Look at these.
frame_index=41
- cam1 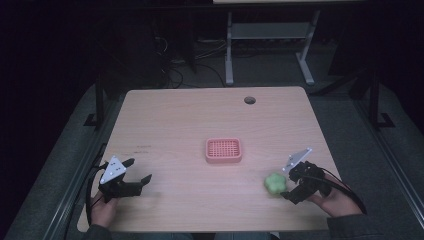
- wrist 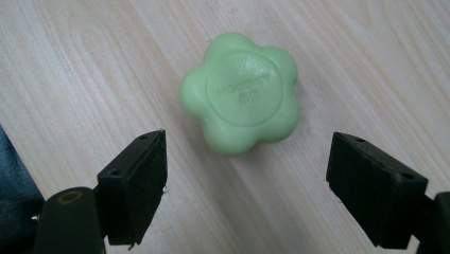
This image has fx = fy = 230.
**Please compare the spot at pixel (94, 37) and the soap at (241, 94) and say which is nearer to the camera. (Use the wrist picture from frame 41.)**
The soap at (241, 94)

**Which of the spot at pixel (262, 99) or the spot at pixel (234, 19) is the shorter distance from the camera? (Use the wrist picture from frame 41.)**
The spot at pixel (262, 99)

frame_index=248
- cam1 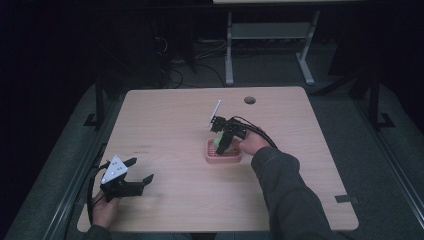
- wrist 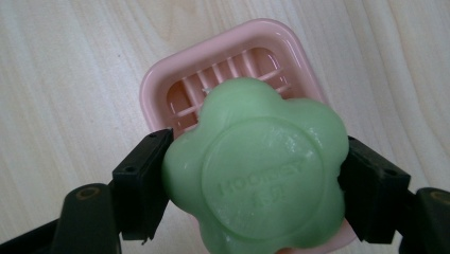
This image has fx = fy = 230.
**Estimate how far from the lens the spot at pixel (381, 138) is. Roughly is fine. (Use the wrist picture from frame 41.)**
154 millimetres

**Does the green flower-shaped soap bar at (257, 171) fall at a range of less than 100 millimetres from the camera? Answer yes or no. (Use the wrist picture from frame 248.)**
Yes

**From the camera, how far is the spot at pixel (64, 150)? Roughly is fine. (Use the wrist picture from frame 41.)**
141 millimetres

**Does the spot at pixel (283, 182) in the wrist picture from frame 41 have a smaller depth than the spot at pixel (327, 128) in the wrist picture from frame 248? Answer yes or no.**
No

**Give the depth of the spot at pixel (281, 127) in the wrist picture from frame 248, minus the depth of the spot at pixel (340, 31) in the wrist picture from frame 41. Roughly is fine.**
-90 millimetres

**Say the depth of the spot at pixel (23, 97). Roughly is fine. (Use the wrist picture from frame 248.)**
149 millimetres

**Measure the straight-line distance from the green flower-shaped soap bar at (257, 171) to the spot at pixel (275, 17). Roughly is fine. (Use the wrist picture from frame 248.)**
111 millimetres

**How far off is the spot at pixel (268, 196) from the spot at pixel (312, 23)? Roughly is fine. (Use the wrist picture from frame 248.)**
118 millimetres

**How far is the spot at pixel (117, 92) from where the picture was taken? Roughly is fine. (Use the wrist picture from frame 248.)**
146 millimetres

